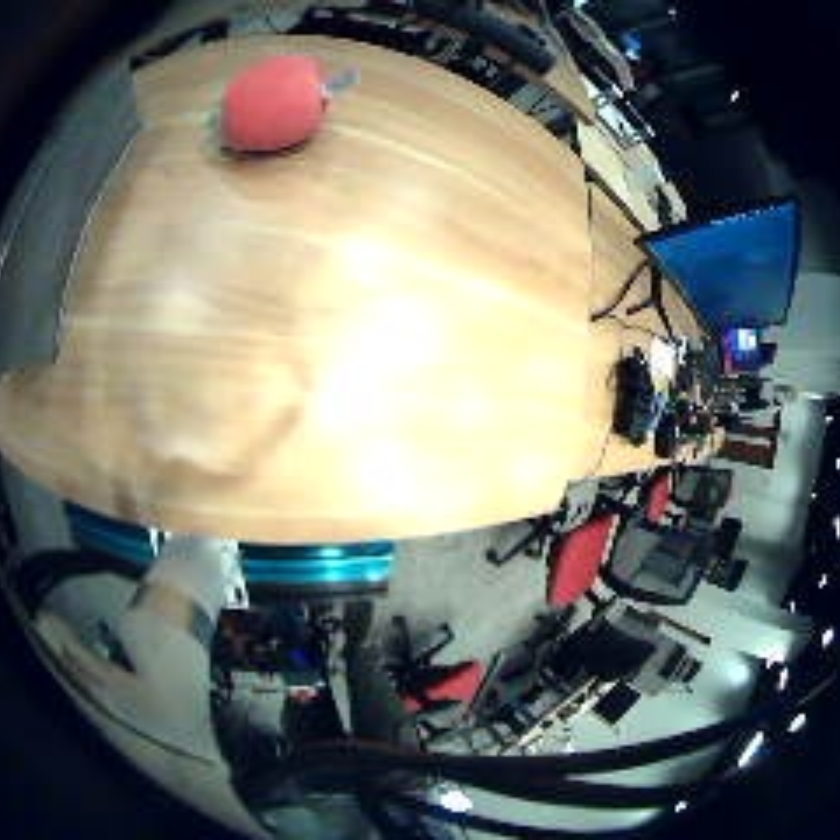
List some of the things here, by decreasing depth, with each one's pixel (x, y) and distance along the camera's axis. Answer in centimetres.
1. red chair: [659, 488]; 138.3 cm
2. red chair: [579, 558]; 91.3 cm

